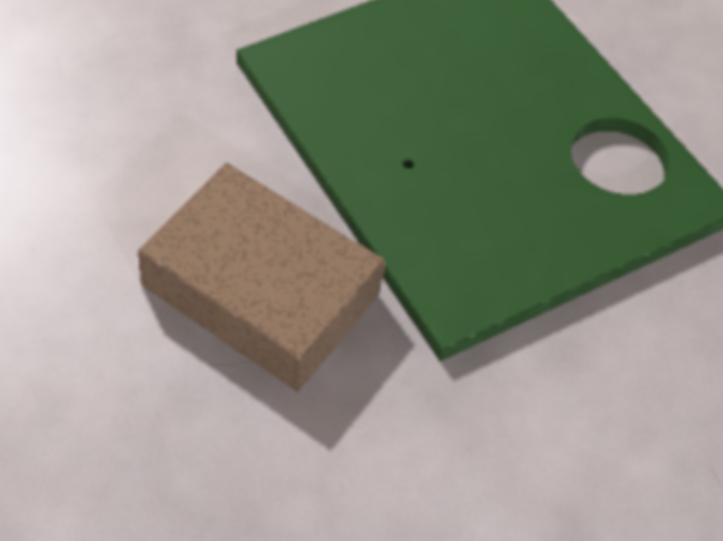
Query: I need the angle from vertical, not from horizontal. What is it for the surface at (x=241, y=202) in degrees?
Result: 90°
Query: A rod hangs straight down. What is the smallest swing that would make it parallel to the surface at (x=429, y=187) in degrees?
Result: 90°
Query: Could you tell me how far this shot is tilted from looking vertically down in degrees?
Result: 34°
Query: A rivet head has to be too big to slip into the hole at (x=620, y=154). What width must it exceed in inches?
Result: 1.5 inches
